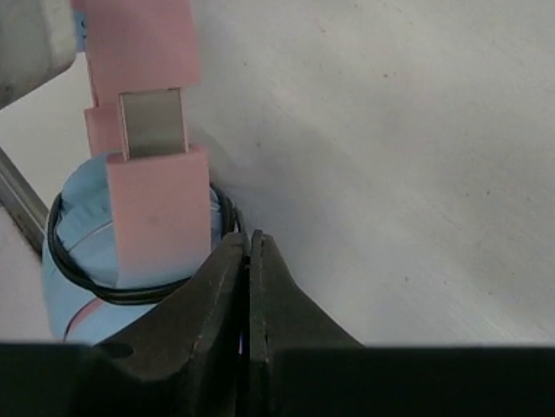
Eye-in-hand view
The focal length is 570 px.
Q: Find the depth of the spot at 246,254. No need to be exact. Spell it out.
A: Thirteen centimetres
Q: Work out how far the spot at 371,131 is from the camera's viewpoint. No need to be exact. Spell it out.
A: Twenty-five centimetres
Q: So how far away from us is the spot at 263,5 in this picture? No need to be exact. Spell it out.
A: Twenty-eight centimetres
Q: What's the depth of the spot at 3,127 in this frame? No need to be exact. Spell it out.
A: Forty centimetres
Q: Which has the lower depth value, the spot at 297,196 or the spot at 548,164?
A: The spot at 548,164
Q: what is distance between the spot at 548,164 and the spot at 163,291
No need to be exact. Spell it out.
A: Fifteen centimetres
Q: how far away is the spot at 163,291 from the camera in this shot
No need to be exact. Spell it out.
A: Seventeen centimetres
